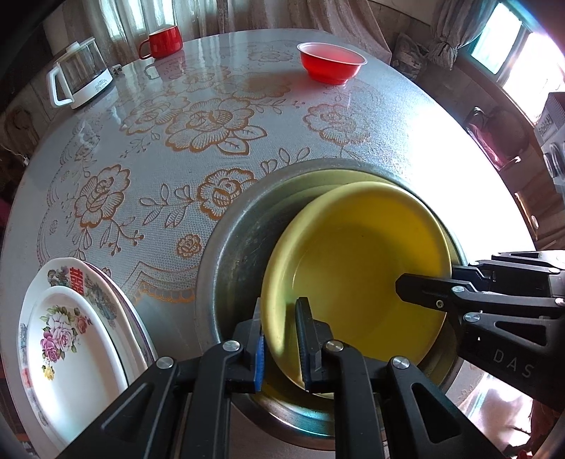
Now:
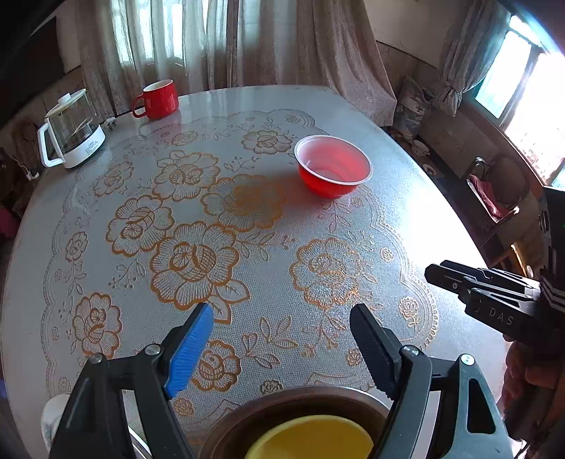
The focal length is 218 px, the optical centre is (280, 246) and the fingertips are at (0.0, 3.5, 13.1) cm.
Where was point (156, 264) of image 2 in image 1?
[172, 128]
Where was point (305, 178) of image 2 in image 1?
[308, 66]
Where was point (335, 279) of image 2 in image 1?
[347, 127]
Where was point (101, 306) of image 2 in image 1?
[109, 176]
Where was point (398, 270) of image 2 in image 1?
[404, 132]
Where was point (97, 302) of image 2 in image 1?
[106, 174]
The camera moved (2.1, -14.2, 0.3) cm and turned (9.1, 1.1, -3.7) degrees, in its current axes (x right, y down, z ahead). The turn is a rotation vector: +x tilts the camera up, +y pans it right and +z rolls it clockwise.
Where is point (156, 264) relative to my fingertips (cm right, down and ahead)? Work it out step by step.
Match in image 1: (172, 128)
Lens distortion: too large to triangulate
Depth: about 23.4 cm
Right of the camera: about -15.2 cm
Down from the camera: about 2.1 cm
Offset = (right, down, depth) - fingertips = (-15.2, 2.1, 23.4) - (0.0, 3.5, 13.1) = (-15.2, -1.4, 10.3) cm
If I closed now, would that point be between the fingertips? no
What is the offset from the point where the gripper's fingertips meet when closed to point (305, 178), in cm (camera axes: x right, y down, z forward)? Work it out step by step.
Match in image 1: (308, 66)
Lens distortion: too large to triangulate
Depth: about 28.6 cm
Right of the camera: about 3.4 cm
Down from the camera: about -9.3 cm
Offset = (right, down, depth) - fingertips = (3.4, -9.3, 28.6) - (0.0, 3.5, 13.1) = (3.4, -12.8, 15.5) cm
If I closed now, would that point be between the fingertips? no
